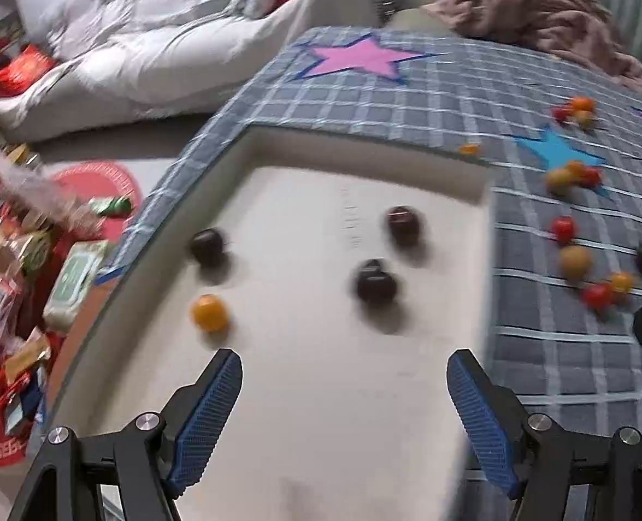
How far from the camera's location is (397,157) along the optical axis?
9.80 inches

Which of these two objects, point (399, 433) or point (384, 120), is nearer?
point (399, 433)

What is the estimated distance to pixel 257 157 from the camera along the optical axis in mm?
288

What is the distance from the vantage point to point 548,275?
0.645ft

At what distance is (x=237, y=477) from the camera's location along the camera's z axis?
0.143 metres

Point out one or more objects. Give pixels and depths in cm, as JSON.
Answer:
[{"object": "sofa", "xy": [166, 34], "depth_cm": 106.2}, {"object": "pink star", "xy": [357, 55], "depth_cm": 44.5}, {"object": "white tray", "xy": [341, 438], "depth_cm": 15.2}]

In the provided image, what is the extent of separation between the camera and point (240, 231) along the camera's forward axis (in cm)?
24.1

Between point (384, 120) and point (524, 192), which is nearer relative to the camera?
point (524, 192)

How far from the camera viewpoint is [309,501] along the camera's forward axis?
13.4cm

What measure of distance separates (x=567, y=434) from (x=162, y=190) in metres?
0.313

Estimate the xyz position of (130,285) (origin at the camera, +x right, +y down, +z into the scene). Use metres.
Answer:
(-0.122, 0.015, 0.190)

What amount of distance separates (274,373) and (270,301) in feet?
0.152

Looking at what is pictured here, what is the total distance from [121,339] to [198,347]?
0.183ft

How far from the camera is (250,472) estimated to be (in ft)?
0.472

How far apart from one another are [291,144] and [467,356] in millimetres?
229

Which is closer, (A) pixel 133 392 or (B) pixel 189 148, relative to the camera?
(A) pixel 133 392

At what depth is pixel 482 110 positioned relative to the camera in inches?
12.96

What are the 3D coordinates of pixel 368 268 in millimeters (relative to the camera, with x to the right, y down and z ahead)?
(26, 4, 184)
